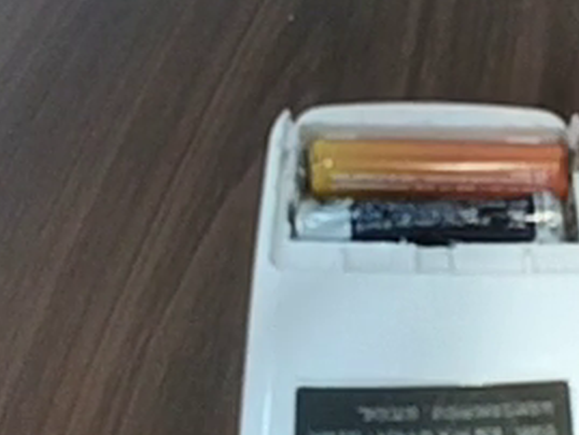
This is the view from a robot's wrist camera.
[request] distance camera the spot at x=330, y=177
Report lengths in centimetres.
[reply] 11.7
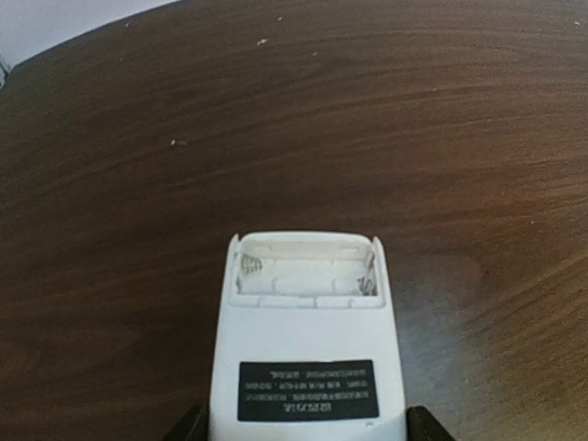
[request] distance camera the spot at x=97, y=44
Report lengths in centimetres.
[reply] 37.3
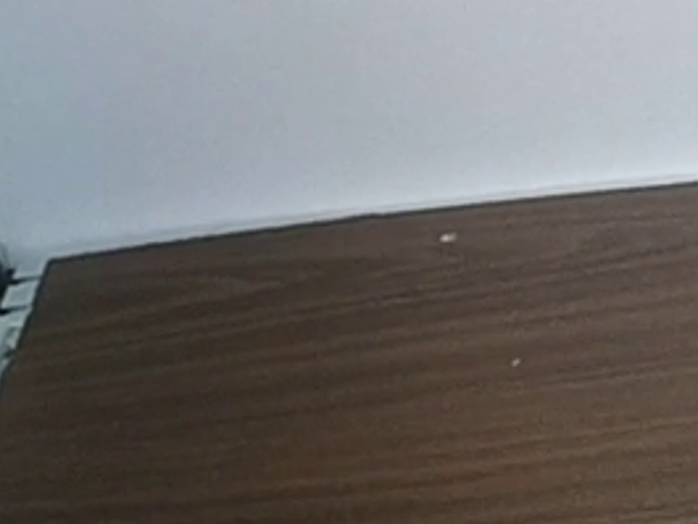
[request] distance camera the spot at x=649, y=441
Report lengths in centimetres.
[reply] 28.9
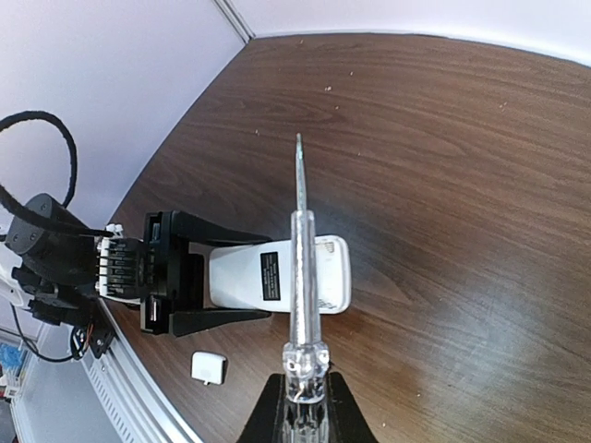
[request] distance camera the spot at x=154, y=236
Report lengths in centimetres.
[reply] 23.8
